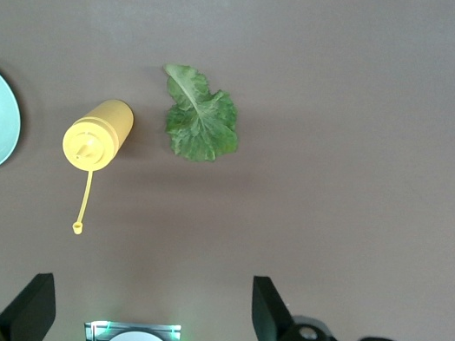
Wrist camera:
Estimate how far from the lens the yellow bottle is. Use a full sentence. -> The z-distance from the camera to the yellow bottle is 39.0cm.
For alignment with the leaf, what lateral step should the arm take? Use a full sentence. -> I need to move sideways to line up with the leaf, and the move is 4.9cm to the right.
Operator question: is the yellow bottle on the right of the gripper? -> No
Robot, how far forward along the tool axis is the leaf from your fingertips? Use a full sentence. -> The approach-axis offset between the TCP and the leaf is 38.5cm.
how far up or down should you move the gripper, in its own frame, to line up on the leaf? Use a full sentence. -> In the gripper's frame, the leaf's up/down displacement from the approach line is 8.1cm up.
wrist camera vertical offset from the gripper's centerline to the yellow bottle
Use a full sentence. -> Measured in the wrist cam image, the yellow bottle's vertical distance from the end effector's aim line is 5.9cm up.
